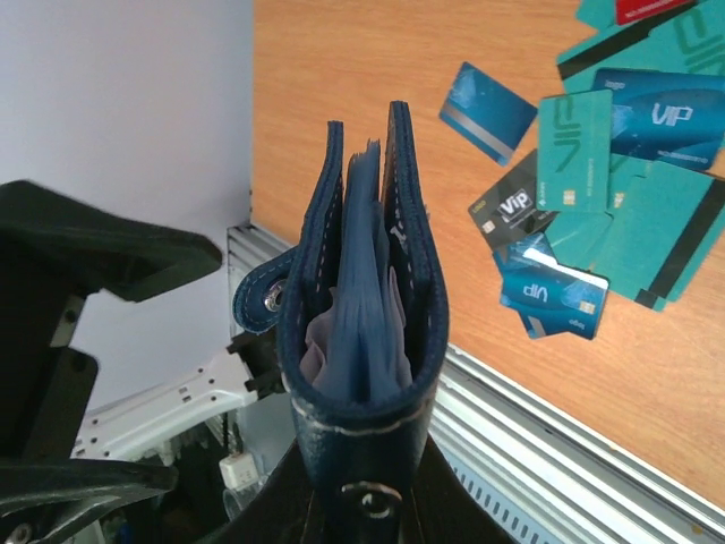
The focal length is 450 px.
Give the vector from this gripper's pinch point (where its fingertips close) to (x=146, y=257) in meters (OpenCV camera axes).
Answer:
(-0.084, -0.038, 0.079)

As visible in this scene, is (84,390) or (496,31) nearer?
(84,390)

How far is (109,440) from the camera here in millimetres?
430

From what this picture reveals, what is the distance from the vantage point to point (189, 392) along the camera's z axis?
1.536 feet

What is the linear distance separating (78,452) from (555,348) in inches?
17.79

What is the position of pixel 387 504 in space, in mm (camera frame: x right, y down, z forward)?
(4, 33, 61)

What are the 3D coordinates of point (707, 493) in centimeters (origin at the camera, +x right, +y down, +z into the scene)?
(25.2, 16.3, 32.0)

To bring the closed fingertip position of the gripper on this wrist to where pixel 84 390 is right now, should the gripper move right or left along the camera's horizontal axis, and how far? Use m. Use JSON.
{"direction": "left", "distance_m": 0.116}

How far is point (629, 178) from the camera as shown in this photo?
310 millimetres

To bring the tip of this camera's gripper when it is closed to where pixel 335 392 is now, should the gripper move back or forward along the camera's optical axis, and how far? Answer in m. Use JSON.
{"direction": "back", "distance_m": 0.038}

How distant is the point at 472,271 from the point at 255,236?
0.43 meters

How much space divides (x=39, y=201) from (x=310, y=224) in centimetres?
13.5

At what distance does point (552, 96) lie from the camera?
33.7 cm

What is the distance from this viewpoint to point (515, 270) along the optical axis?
1.288ft

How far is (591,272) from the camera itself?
343 mm

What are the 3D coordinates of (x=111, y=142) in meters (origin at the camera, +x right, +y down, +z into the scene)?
(-0.340, -0.174, 0.606)

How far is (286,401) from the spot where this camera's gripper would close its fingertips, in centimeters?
71.9

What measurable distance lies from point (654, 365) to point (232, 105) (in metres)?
0.65

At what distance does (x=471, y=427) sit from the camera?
47.2cm

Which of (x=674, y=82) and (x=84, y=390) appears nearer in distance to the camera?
(x=84, y=390)

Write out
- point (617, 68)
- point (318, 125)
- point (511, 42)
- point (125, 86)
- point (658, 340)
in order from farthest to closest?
point (125, 86) > point (318, 125) > point (511, 42) > point (658, 340) > point (617, 68)

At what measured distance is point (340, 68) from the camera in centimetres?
49.9

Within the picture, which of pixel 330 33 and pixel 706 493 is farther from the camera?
pixel 330 33

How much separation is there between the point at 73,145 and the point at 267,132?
25.3 cm

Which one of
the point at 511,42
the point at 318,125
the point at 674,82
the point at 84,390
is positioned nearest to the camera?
the point at 84,390

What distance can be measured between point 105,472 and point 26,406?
7.1 cm

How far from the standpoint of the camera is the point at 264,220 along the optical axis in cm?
70.1
